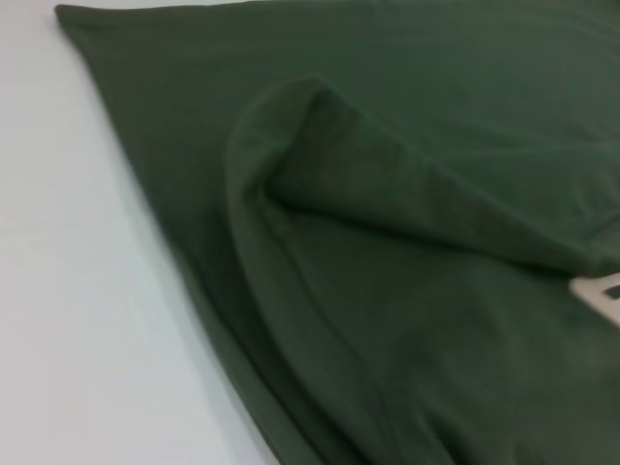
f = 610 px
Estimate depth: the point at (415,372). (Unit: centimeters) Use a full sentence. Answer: In this image, the depth of the point at (415,372) is roughly 24.1 cm.
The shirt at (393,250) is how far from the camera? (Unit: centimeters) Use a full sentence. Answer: Along the camera's viewing axis, the shirt at (393,250) is 29.8 cm out.
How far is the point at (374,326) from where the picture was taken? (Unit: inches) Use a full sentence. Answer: The range from the camera to the point at (374,326) is 10.2 in.
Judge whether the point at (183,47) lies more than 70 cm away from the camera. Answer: No
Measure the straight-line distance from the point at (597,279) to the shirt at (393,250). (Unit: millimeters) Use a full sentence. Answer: The Euclidean distance from the point at (597,279) to the shirt at (393,250) measures 102 mm.
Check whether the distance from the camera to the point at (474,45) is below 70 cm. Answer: Yes
